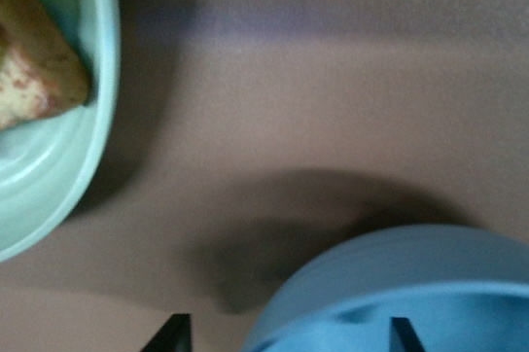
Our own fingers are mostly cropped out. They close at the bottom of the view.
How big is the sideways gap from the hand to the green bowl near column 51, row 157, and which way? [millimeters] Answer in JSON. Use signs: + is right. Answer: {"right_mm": -74}
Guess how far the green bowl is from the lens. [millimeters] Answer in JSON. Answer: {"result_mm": 120}
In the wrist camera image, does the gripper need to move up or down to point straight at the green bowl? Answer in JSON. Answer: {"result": "up"}
